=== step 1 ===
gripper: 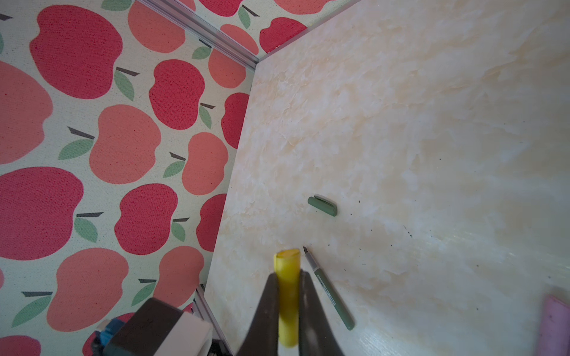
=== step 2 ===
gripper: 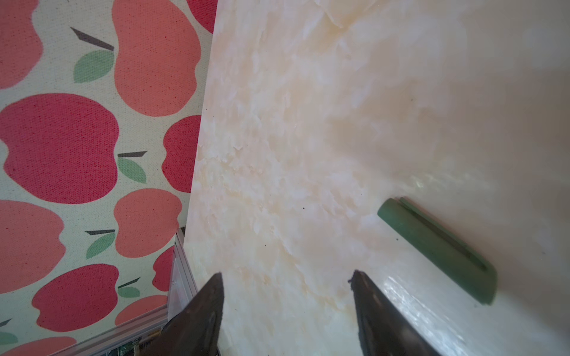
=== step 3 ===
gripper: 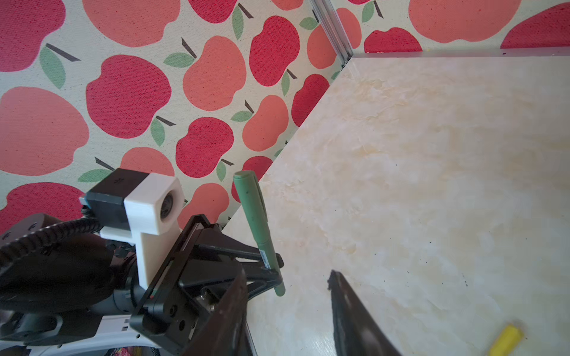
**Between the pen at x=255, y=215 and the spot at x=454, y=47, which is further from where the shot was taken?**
The spot at x=454, y=47

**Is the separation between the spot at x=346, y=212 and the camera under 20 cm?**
No

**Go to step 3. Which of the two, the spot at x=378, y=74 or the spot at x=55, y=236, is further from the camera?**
The spot at x=378, y=74

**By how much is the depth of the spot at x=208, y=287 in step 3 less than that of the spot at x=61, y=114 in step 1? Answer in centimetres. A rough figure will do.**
27 cm

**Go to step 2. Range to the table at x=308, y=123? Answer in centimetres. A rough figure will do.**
Approx. 18 cm

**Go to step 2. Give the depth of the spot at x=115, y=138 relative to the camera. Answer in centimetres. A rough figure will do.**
Approx. 36 cm

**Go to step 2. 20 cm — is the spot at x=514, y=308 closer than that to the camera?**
Yes

